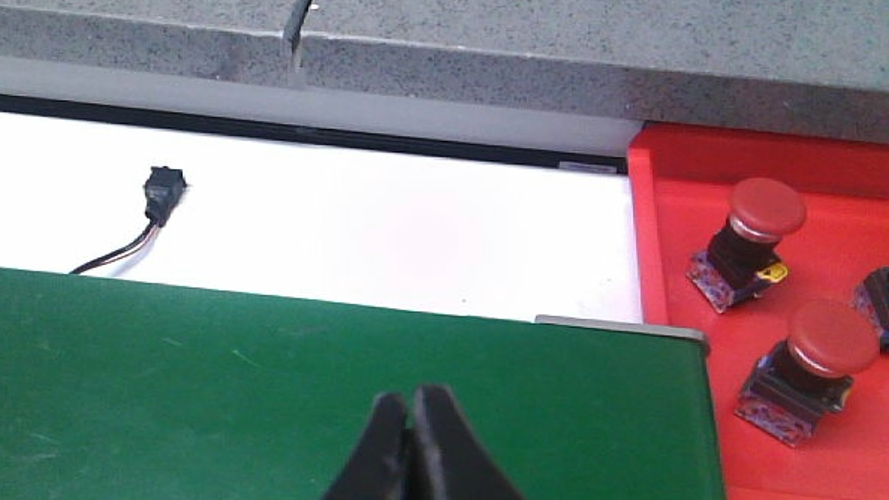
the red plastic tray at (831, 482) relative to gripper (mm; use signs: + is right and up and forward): 203, -163, 203
